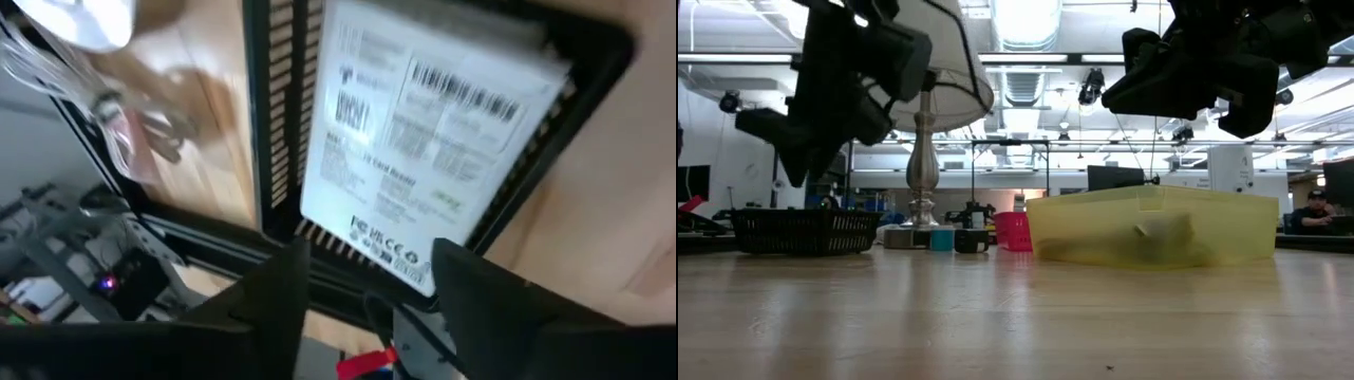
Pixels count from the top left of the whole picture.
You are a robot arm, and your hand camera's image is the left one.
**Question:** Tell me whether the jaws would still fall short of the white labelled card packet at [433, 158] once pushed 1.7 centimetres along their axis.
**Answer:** yes

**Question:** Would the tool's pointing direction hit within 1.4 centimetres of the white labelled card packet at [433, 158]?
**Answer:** no

